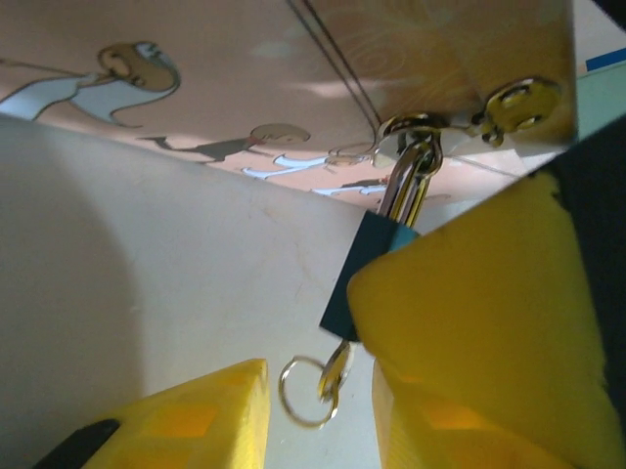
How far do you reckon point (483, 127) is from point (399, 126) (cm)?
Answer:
approximately 1.9 centimeters
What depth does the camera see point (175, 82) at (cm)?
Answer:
approximately 6.1 centimeters
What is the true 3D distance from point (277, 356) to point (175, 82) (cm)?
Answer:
approximately 8.8 centimeters
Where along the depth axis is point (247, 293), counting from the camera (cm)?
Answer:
approximately 11.5 centimeters
